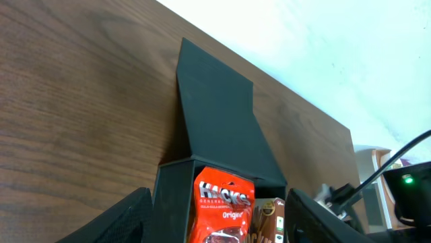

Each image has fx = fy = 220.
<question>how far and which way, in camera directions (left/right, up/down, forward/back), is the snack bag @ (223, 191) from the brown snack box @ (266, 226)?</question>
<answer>6.7 centimetres to the left; 6.6 centimetres up; 3.8 centimetres back</answer>
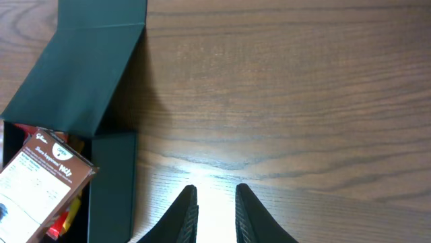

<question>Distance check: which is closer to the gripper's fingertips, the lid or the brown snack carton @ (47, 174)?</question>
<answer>The brown snack carton</answer>
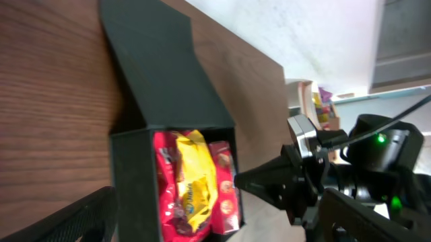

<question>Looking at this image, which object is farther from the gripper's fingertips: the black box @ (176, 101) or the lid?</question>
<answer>The lid</answer>
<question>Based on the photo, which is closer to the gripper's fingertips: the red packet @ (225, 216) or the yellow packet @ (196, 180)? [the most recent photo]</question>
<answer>The yellow packet</answer>
